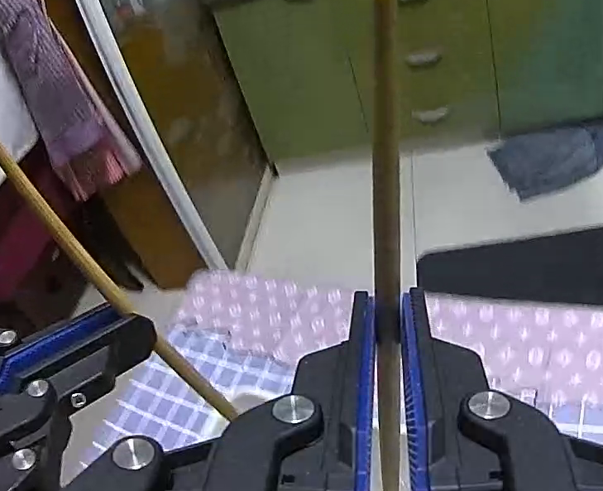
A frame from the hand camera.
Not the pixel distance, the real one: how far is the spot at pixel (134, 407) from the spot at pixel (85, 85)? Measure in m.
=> approximately 0.92 metres
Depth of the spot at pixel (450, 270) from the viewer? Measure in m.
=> approximately 1.43 metres
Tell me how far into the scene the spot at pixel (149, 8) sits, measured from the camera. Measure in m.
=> approximately 1.25 metres
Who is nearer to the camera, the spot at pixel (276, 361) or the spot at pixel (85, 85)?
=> the spot at pixel (276, 361)
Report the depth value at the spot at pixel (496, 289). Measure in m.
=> approximately 1.32 metres
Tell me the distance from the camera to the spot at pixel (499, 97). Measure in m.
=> approximately 1.60 metres
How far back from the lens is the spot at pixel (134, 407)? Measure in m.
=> approximately 0.50 metres
